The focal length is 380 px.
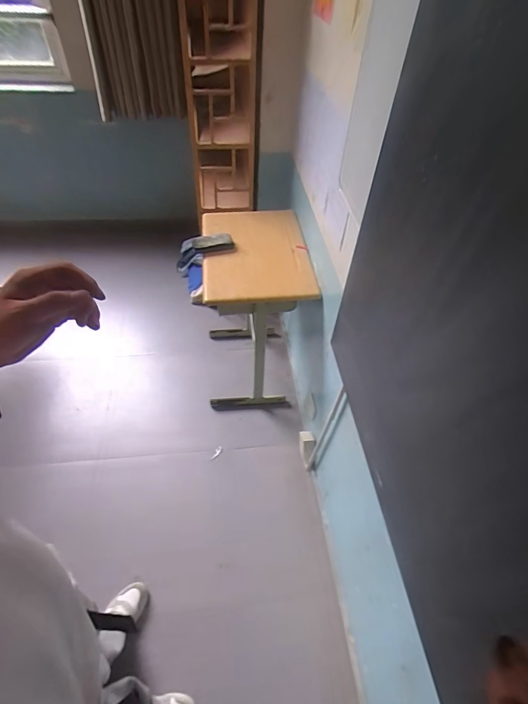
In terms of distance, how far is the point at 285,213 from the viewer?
170.6 cm

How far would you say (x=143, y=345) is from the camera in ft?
7.20

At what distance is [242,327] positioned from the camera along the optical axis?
2223 millimetres

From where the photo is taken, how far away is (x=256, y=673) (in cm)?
129.6

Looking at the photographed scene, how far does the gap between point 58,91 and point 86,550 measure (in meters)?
2.49

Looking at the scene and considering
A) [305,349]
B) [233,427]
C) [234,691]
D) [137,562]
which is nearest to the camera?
[234,691]

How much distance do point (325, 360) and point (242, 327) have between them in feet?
2.98

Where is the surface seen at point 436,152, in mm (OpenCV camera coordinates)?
(200, -231, 439)

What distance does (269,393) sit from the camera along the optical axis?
2.08 metres

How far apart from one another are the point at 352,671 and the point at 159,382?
1.47 meters

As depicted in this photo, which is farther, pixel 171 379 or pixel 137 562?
pixel 171 379

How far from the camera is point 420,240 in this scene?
19.91 inches

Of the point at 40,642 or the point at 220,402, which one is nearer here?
the point at 40,642

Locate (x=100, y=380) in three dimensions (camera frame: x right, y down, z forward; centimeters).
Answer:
(-87.6, 15.1, 203.1)

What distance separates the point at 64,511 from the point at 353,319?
59.40 inches

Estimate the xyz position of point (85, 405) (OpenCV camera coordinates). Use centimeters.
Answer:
(-89.8, 26.9, 190.8)

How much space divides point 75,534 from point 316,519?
100.7cm

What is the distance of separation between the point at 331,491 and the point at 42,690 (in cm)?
132.1

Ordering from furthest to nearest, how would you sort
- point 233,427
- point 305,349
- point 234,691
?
point 305,349, point 233,427, point 234,691

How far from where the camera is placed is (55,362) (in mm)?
2120

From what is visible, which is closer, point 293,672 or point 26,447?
point 293,672

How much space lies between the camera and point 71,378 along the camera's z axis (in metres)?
2.03

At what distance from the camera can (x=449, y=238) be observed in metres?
0.44
